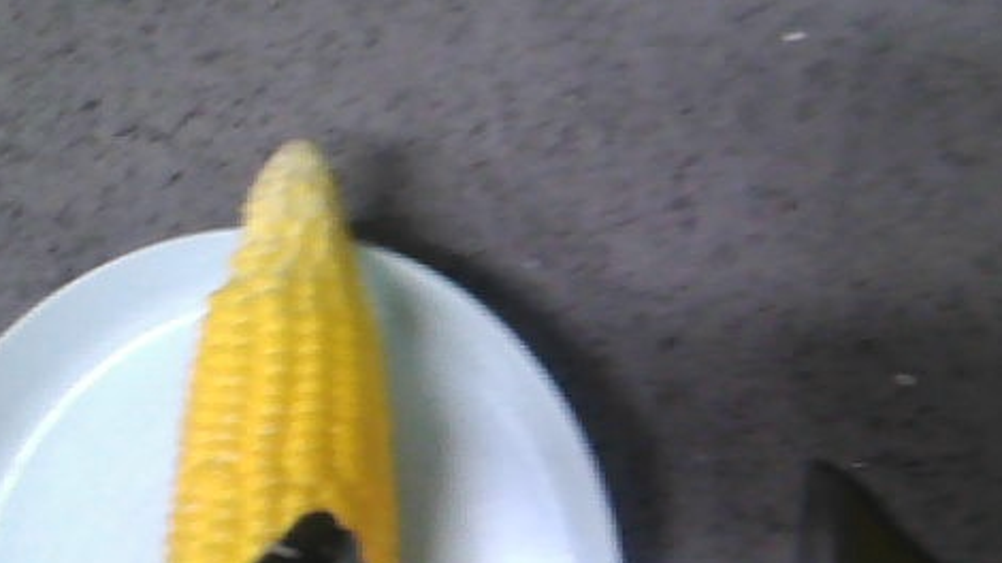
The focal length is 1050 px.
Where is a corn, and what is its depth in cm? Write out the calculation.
Location: (284, 425)
Endpoints: (178, 486), (393, 486)
Span in pixels = 393 - 178 = 215 px
Actual span ≈ 4.1 cm
Depth = focal length * actual span / span in pixels = 1050 * 4.1 / 215 = 20.0 cm
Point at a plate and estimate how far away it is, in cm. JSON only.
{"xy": [28, 510], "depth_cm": 25.9}
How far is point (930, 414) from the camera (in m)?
0.226
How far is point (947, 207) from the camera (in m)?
0.231
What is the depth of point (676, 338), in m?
0.239
